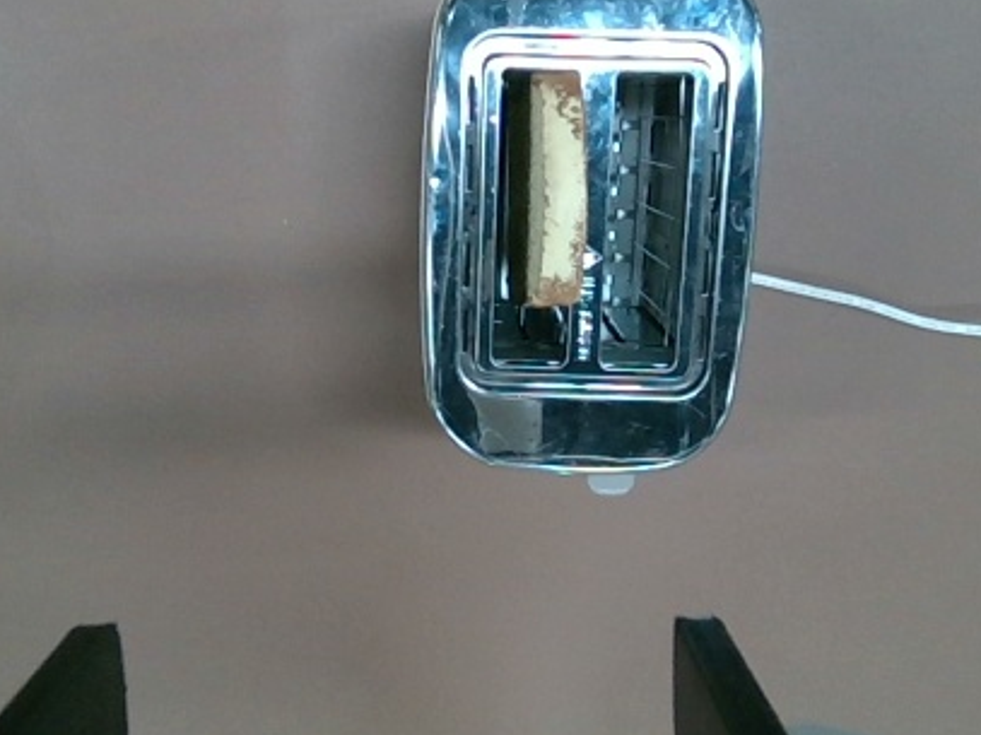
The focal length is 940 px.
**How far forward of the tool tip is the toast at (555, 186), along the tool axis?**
0.245 m.

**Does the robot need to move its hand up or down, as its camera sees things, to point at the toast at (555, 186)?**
Up.

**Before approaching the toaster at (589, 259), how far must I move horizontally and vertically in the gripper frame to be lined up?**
Right 0.073 m / up 0.046 m.

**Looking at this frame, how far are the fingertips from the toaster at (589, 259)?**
0.294 m.

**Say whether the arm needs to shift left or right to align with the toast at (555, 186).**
Right.

